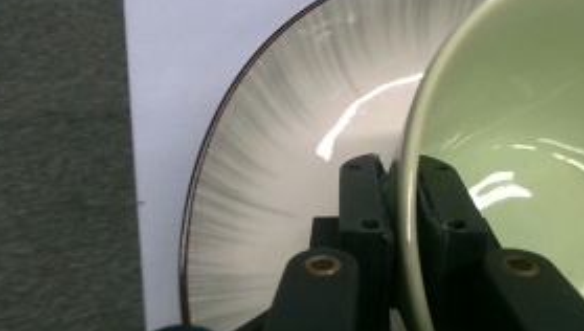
(1) I need to know: is the surface at (505, 42) over 8 centimeters from the camera? Yes or no?
Solution: yes
(2) Between the plate at pixel (271, 191) and the surface at (287, 84), what's the distance?
Solution: 3.2 centimeters
(3) Between the surface at (264, 273) and the surface at (99, 149), which is nearer the lens?
Solution: the surface at (264, 273)
(4) How far do you reckon the surface at (350, 139) is from the surface at (264, 273)?
Solution: 5.0 centimeters
(5) Depth to the plate at pixel (271, 191), please.
Solution: 13.6 centimeters
(6) From the camera's viewpoint, is the surface at (139, 9) closer in than the surface at (287, 84)? Yes or no?
Solution: no
(7) How far does the surface at (139, 9) sit from the surface at (145, 158)?
Solution: 5.3 centimeters
(8) Estimate, in the real 3D scene, the distance from the surface at (99, 149) to the surface at (505, 42).
Solution: 77.0 centimeters
